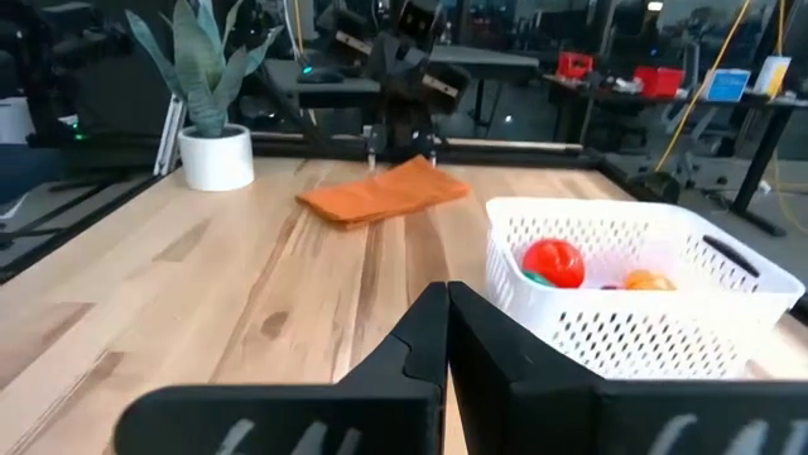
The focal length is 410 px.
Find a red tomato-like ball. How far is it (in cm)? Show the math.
Pixel: (553, 259)
Edges: (528, 248), (583, 274)
Size in pixels = √((583 - 528)² + (274 - 248)²) = 61 px
Real size ≈ 5.2 cm
Distance from the camera = focal length × real size / size in pixels = 410 × 5.2 / 61 = 35.0 cm
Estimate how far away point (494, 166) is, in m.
0.748
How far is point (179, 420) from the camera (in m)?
0.036
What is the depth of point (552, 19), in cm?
333.9
